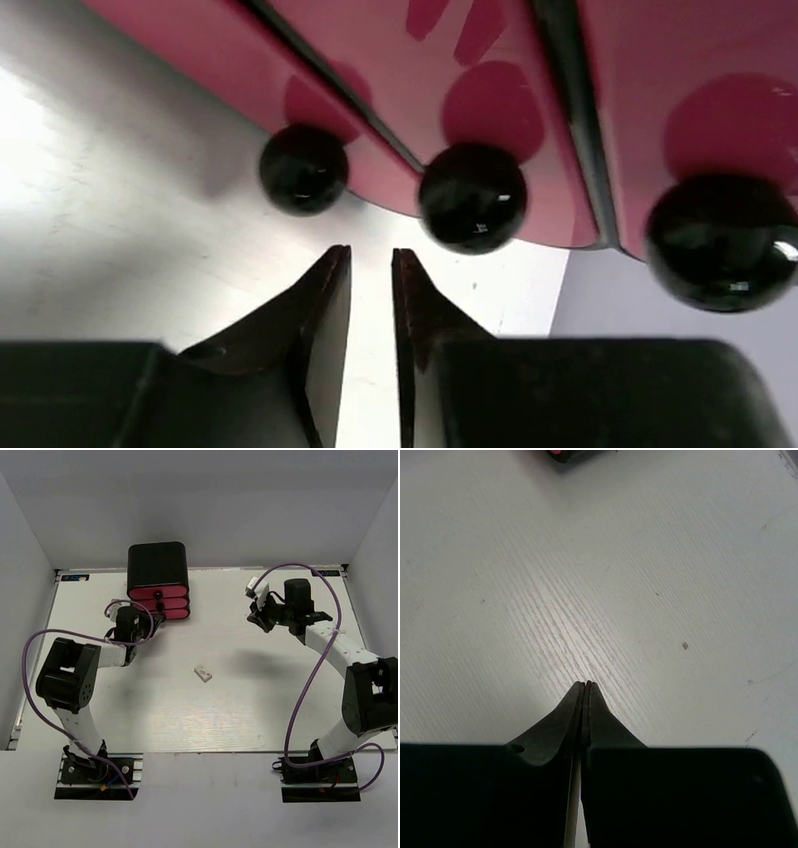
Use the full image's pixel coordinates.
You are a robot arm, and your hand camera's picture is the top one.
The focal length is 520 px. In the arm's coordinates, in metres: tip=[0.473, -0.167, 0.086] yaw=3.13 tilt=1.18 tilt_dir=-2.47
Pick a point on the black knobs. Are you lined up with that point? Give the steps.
Black knobs: pixel (472, 199)
Going straight down, the gripper lands at: (370, 258)
Error right in the picture ≈ 0.001 m
Error up in the picture ≈ 0.021 m
Picture right, in the arm's axes = (cos(yaw), sin(yaw)) = (cos(3.13), sin(3.13)) = (-1.000, 0.012)
Picture up, in the arm's axes = (-sin(yaw), cos(yaw)) = (-0.012, -1.000)
Move = error right × picture right + error up × picture up = 0.001 × (-1.000, 0.012) + 0.021 × (-0.012, -1.000) = (-0.001, -0.021) m
Target = tip + move = (0.473, -0.167) + (-0.001, -0.021) = (0.472, -0.188) m
Distance to move = √((-0.001)² + (-0.021)²) = 0.021 m
Lined up (within 0.02 m)? 0.021 ≥ 0.02, so no
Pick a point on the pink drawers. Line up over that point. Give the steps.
Pink drawers: pixel (373, 25)
Going straight down, the gripper lands at: (370, 258)
Error right in the picture ≈ -0.031 m
Error up in the picture ≈ 0.062 m
Picture right, in the arm's axes = (cos(yaw), sin(yaw)) = (cos(3.13), sin(3.13)) = (-1.000, 0.012)
Picture up, in the arm's axes = (-sin(yaw), cos(yaw)) = (-0.012, -1.000)
Move = error right × picture right + error up × picture up = -0.031 × (-1.000, 0.012) + 0.062 × (-0.012, -1.000) = (0.030, -0.062) m
Target = tip + move = (0.473, -0.167) + (0.030, -0.062) = (0.503, -0.229) m
Distance to move = √(0.030² + (-0.062)²) = 0.069 m
Lined up to begin with (within 0.02 m)? 0.069 ≥ 0.02, so no
